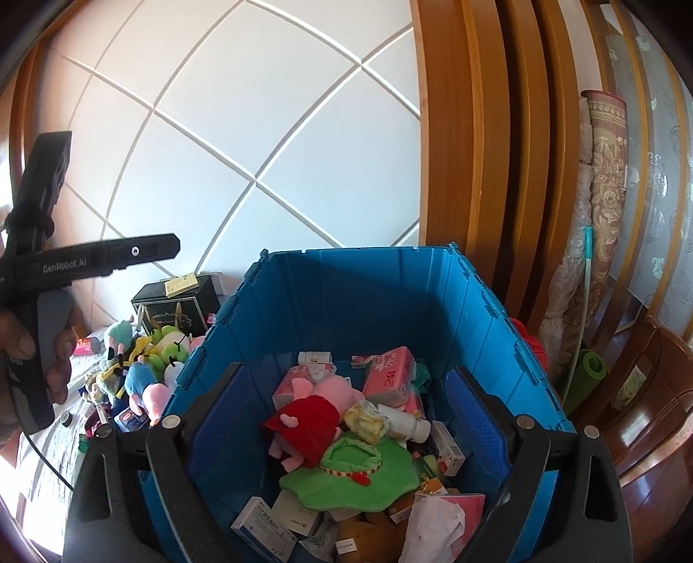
In the actual world, the white bottle @ (405, 427) is how far from point (458, 215)? Round it. Answer: 51 cm.
At which pixel can you see the blue plastic crate, and how far away, in centimetres? Answer: (360, 286), 58 cm
Find a green plush and give the pixel. Answer: (347, 472)
Can you measure the black box @ (178, 303) to point (282, 344)? Round it. Answer: 38 cm.
